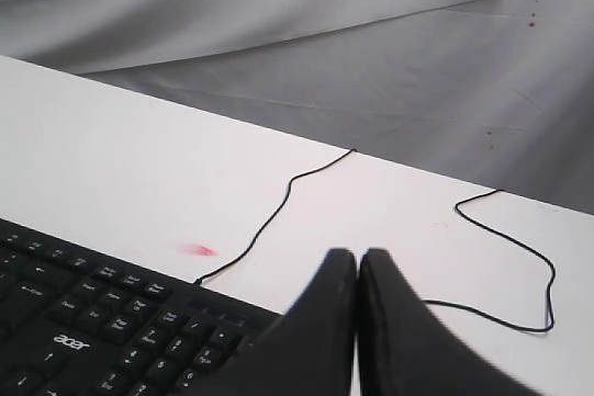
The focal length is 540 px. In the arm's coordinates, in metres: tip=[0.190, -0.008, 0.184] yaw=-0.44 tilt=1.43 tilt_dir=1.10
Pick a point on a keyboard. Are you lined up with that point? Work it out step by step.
Keyboard: pixel (105, 335)
Going straight down, the gripper lands: below the picture
Offset right in the picture ≈ -0.117 m
Offset up in the picture ≈ 0.158 m
Picture right, in the arm's axes = (cos(yaw), sin(yaw)) = (cos(-0.44), sin(-0.44)) = (0.905, -0.426)
Picture up, in the arm's axes = (-sin(yaw), cos(yaw)) = (0.426, 0.905)
Move = offset right × picture right + offset up × picture up = -0.117 × (0.905, -0.426) + 0.158 × (0.426, 0.905) = (-0.039, 0.193) m
New position = tip + move = (0.190, -0.008) + (-0.039, 0.193) = (0.151, 0.185) m
Distance to move = √((-0.039)² + 0.193²) = 0.197 m
Lined up (within 0.02 m)? 0.197 ≥ 0.02, so no
